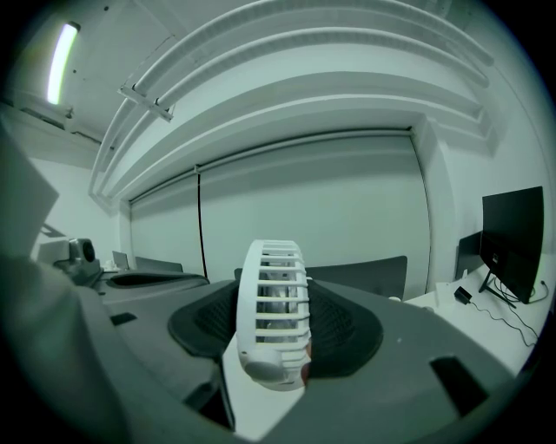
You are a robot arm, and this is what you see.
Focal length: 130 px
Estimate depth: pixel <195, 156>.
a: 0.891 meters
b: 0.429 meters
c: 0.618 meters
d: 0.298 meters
a
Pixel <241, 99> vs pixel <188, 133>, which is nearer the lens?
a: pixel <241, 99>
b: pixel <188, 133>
a
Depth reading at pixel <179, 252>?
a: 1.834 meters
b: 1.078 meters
b
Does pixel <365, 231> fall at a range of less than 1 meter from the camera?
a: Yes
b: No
a
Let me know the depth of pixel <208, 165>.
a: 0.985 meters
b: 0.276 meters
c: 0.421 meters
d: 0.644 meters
a
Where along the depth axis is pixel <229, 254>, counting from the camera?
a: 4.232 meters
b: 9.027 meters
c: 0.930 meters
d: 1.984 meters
c
